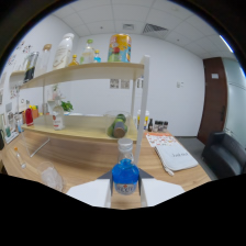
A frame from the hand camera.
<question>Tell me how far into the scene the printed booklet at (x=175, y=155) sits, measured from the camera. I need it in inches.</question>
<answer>15 in</answer>
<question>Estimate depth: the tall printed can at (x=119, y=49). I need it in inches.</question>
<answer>6 in</answer>
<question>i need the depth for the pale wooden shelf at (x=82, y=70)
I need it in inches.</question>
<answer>8 in</answer>
